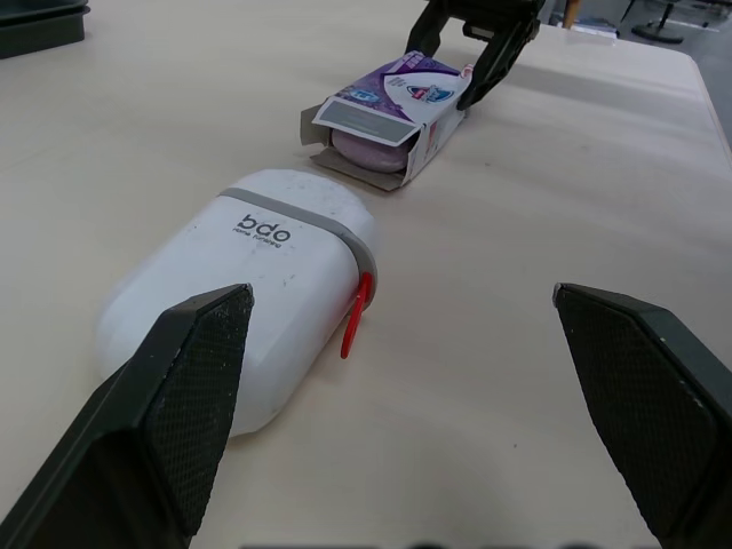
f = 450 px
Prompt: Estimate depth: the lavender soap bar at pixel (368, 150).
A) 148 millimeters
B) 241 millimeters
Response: B)

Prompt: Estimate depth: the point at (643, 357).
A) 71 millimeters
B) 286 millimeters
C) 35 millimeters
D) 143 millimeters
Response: A)

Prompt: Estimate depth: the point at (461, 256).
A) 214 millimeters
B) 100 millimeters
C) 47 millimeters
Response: A)

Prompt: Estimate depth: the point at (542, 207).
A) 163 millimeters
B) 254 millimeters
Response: B)

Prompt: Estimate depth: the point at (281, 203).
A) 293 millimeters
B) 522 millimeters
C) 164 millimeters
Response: C)

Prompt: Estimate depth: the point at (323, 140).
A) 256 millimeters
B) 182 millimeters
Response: A)

